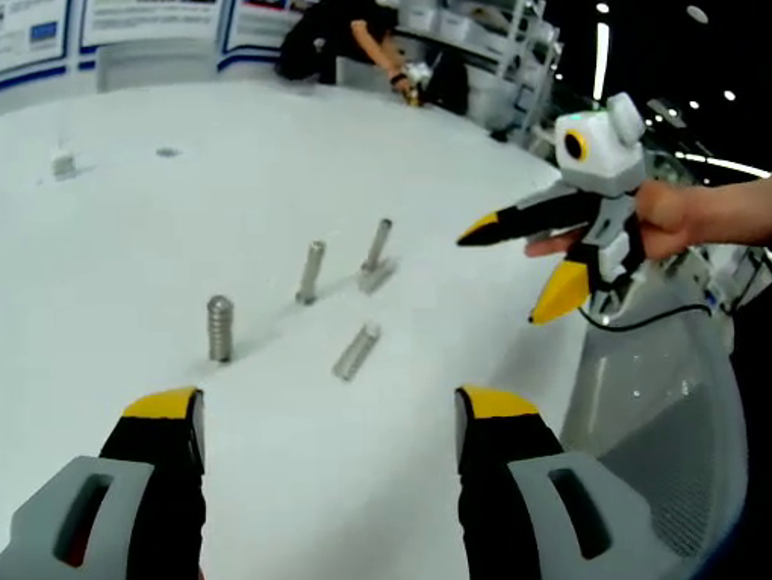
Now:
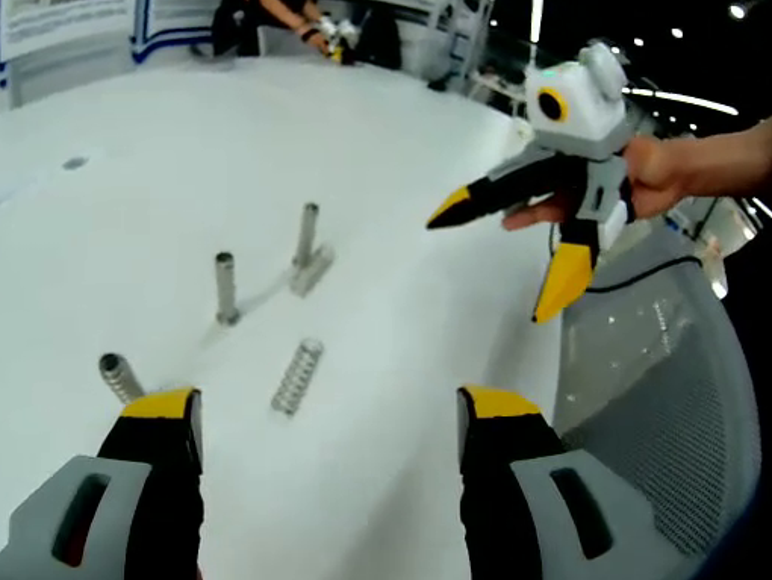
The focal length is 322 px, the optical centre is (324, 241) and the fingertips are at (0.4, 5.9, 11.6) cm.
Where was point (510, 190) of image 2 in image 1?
[534, 219]
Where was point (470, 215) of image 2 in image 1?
[495, 238]
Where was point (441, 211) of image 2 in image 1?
[470, 230]
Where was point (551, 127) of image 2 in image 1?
[573, 166]
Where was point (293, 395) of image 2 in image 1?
[351, 366]
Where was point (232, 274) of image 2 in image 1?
[319, 261]
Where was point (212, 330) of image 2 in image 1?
[291, 306]
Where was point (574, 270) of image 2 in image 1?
[570, 282]
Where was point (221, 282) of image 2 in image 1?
[308, 266]
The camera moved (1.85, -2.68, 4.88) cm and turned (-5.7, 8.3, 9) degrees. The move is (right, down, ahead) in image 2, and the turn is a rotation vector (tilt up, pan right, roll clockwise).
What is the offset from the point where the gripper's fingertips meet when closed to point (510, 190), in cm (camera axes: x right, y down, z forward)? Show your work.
Same point in image 1: (534, 219)
Lens distortion: too large to triangulate
Depth ≈ 22.6 cm
Right of the camera ≈ 15.0 cm
Down from the camera ≈ -4.2 cm
From the fingertips = (right, down, depth) - fingertips = (15.0, -4.2, 22.6) - (0.4, 5.9, 11.6) = (14.6, -10.1, 11.0) cm
If I closed now, would that point be between the fingertips? no
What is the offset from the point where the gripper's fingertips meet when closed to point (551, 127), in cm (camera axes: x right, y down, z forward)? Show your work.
Same point in image 1: (573, 166)
Lens distortion: too large to triangulate
Depth ≈ 17.9 cm
Right of the camera ≈ 16.4 cm
Down from the camera ≈ -8.2 cm
From the fingertips = (right, down, depth) - fingertips = (16.4, -8.2, 17.9) - (0.4, 5.9, 11.6) = (16.0, -14.1, 6.3) cm
If I closed now, would that point be between the fingertips? no
